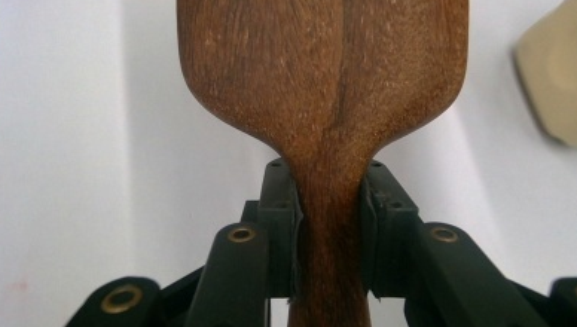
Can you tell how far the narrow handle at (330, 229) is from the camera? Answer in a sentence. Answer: The z-distance from the camera to the narrow handle at (330, 229) is 8.4 centimetres.
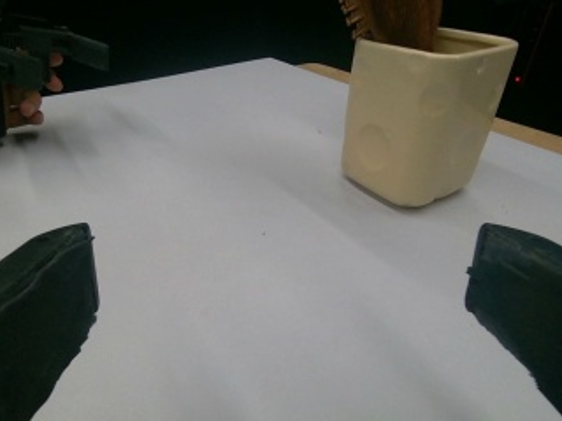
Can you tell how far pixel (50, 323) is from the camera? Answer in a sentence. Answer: The z-distance from the camera to pixel (50, 323) is 6.6 centimetres.
